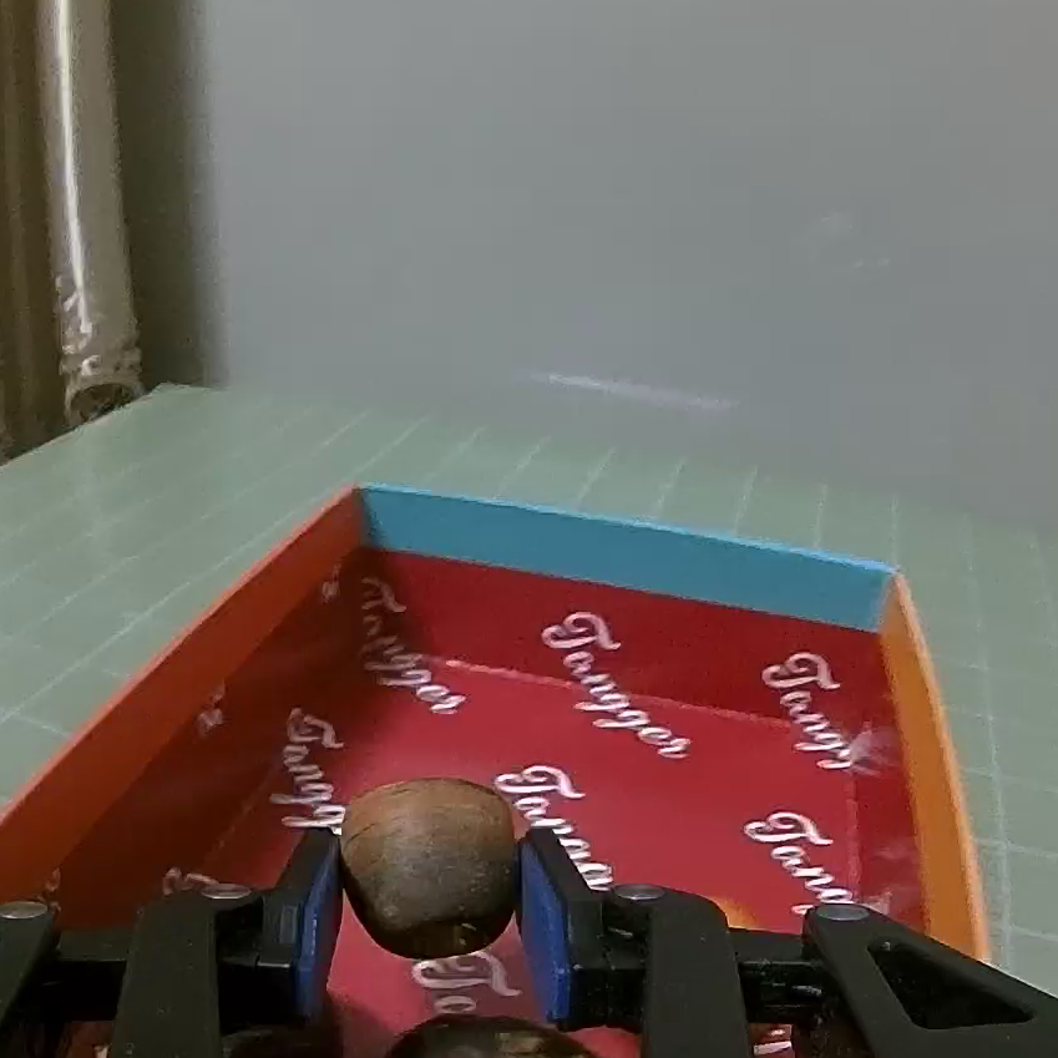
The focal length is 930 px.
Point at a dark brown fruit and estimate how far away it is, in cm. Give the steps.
Location: (428, 849)
Edges: (429, 779), (429, 957)
Size in the image = 957 - 779 = 178 px
Real size ≈ 2.8 cm
Distance from the camera = focal length × real size / size in the image = 930 × 2.8 / 178 = 14.6 cm
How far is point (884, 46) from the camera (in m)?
0.37
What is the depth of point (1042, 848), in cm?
21.9
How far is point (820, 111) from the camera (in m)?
0.41
